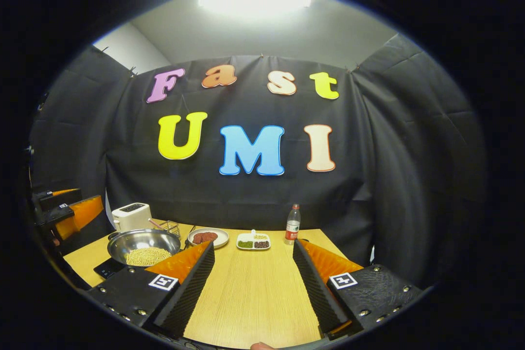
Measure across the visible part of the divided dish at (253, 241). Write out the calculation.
True size ≈ 16.1 cm
Edges: (236, 240), (270, 240)
Size in the image = 270 - 236 = 34 px
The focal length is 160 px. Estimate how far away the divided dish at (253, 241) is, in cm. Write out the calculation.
Distance from the camera = focal length * true size / size in the image = 160 * 16.1 / 34 = 75.8 cm
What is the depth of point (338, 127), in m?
0.79
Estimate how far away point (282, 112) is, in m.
0.81
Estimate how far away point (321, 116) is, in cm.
79.5
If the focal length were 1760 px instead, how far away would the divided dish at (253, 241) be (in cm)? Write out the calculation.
Distance from the camera = focal length * true size / size in the image = 1760 * 16.1 / 34 = 833.4 cm
